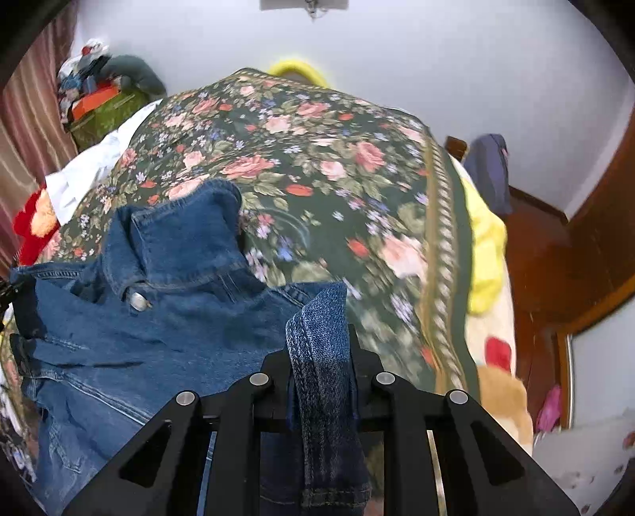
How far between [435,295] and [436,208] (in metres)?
0.12

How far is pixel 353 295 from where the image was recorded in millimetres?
205

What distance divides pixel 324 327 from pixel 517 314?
3.743 feet

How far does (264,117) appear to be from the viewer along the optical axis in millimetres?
432

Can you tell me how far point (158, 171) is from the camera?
37.1 cm

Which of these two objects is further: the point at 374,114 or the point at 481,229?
the point at 374,114

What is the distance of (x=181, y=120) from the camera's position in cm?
42.0

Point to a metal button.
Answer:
(138, 300)

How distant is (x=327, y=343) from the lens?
9.7cm

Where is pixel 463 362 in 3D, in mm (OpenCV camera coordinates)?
(137, 90, 190)

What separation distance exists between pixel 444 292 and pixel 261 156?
0.27 metres

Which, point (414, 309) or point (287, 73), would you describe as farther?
point (287, 73)

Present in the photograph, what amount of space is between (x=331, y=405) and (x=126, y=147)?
717 millimetres

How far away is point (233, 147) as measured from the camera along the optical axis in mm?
413

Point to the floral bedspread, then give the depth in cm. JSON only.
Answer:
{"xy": [317, 167], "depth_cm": 29.2}

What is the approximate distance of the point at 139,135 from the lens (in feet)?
1.34

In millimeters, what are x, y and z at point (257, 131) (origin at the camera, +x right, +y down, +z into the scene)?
(-124, -273, 424)

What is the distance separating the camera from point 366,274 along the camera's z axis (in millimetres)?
231

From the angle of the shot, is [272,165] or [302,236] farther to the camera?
[272,165]
